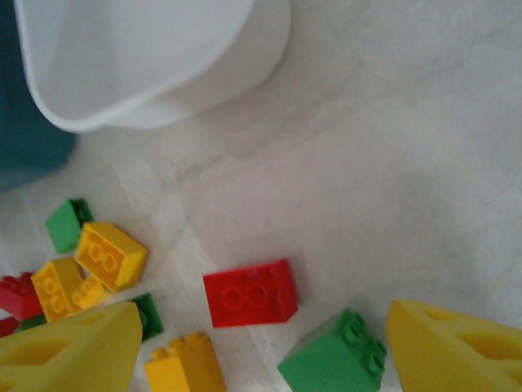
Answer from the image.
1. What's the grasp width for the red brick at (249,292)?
3.2 centimetres
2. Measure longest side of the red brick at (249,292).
5.2 centimetres
